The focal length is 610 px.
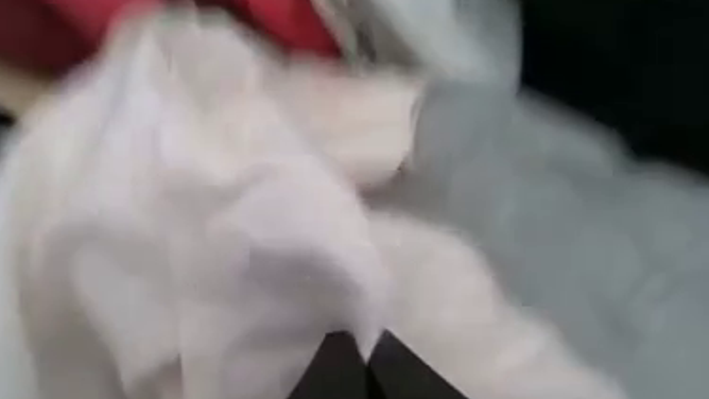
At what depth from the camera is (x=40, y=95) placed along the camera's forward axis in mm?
200

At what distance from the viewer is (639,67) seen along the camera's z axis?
249 millimetres

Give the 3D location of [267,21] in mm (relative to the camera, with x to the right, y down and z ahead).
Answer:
(-29, -58, 204)

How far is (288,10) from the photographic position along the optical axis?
0.209m

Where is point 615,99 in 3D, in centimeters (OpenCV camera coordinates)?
(9.8, -3.7, 24.9)

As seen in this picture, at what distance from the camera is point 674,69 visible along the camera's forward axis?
251 millimetres

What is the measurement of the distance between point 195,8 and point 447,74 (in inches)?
3.56

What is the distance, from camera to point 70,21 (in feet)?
0.613

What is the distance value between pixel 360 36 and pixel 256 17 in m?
0.043

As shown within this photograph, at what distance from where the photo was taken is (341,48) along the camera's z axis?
22.1 centimetres

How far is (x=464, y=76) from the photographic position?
0.753 feet

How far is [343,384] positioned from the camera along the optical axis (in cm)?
8.1

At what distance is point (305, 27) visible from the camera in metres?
0.211

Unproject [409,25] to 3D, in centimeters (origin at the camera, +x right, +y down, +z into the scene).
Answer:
(1.9, -6.2, 23.0)
